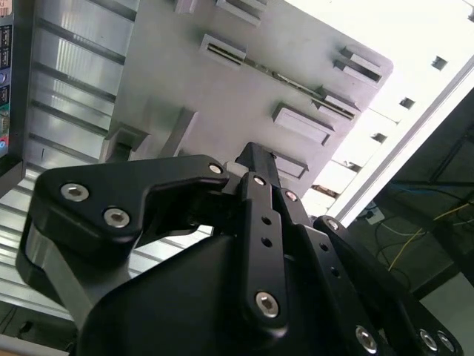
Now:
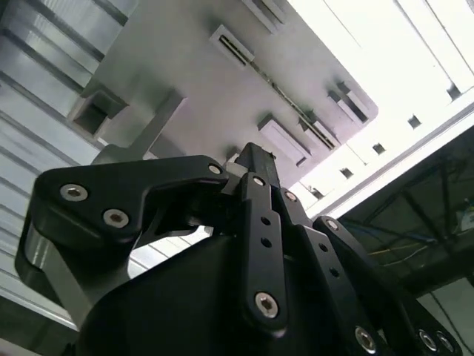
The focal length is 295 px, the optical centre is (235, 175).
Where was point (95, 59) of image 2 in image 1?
[109, 102]
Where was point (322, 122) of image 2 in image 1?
[335, 95]
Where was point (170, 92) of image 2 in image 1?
[181, 111]
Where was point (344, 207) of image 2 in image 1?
[387, 173]
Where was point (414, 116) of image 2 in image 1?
[438, 57]
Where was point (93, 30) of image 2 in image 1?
[102, 77]
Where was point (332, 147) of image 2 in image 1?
[352, 116]
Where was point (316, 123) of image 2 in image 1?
[328, 98]
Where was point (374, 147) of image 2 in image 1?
[401, 102]
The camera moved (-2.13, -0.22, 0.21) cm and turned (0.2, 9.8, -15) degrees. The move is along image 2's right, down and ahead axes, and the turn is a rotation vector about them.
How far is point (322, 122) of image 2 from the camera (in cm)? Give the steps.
In image 1: (335, 95)
Lens distortion: small
Corrected for the turn = (335, 95) rotated by (-0.2, -9.8, 15) degrees = (298, 121)
Parallax in x = 298 - 322 = -24 px
Pixels from centre = 298 - 235 = 63 px
Depth = (focal length × move right - pixels from centre × move ahead) / parallax = (295 × (-2.13) - 63 × 0.21) / (-24) = (-628.35 - 13.23) / (-24) = -641.58 / (-24) = 26.7 cm
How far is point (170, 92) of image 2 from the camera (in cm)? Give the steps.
In image 1: (181, 111)
Lens distortion: small
Corrected for the turn = (181, 111) rotated by (-0.2, -9.8, 15) degrees = (147, 90)
Parallax in x = 147 - 170 = -23 px
Pixels from centre = 147 - 235 = -88 px
Depth = (focal length × move right - pixels from centre × move ahead) / parallax = (295 × (-2.13) - (-88) × 0.21) / (-23) = (-628.35 - (-18.48)) / (-23) = -609.87 / (-23) = 26.5 cm
